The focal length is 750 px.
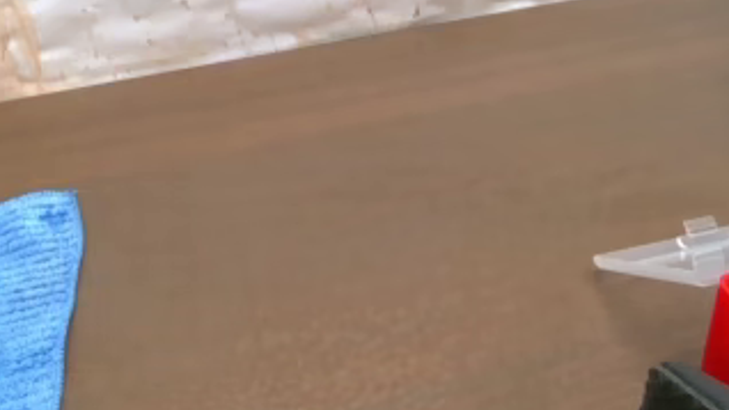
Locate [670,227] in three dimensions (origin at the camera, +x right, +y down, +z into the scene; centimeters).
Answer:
(15.5, 1.1, 40.1)

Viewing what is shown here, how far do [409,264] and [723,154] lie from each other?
0.669 feet

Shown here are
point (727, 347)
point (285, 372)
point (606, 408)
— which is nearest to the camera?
point (727, 347)

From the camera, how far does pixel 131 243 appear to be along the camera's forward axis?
16.12 inches

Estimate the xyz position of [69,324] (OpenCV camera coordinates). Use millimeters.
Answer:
(-145, 59, 359)

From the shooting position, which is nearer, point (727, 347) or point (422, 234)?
point (727, 347)

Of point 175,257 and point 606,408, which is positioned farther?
point 175,257

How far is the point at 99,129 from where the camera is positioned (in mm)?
524

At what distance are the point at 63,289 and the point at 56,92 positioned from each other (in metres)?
0.26

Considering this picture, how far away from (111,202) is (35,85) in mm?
202

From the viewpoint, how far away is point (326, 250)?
1.308 ft

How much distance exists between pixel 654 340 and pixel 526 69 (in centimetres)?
27.1

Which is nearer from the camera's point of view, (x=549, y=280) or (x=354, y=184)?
(x=549, y=280)

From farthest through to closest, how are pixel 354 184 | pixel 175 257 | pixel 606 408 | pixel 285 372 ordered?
pixel 354 184 > pixel 175 257 > pixel 285 372 > pixel 606 408

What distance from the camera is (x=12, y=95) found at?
22.82 inches

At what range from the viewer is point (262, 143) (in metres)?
0.49

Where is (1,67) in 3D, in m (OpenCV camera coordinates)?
(-0.294, -0.110, 0.566)

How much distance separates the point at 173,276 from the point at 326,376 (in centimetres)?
10.7

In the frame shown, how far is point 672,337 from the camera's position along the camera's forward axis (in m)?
0.34

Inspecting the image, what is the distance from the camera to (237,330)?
0.35 meters

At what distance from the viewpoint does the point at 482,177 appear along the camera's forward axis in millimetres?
447

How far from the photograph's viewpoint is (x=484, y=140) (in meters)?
0.48

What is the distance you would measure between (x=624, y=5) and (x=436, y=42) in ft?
0.56
